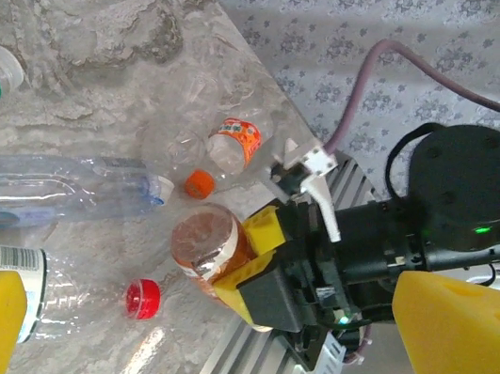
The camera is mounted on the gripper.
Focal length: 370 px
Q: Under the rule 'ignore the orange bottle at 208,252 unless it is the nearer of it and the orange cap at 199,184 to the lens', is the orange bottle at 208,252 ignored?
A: no
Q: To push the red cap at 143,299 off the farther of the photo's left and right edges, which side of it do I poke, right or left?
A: left
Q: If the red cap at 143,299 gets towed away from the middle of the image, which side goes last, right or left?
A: right
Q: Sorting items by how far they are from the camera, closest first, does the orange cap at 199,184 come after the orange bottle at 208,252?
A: yes
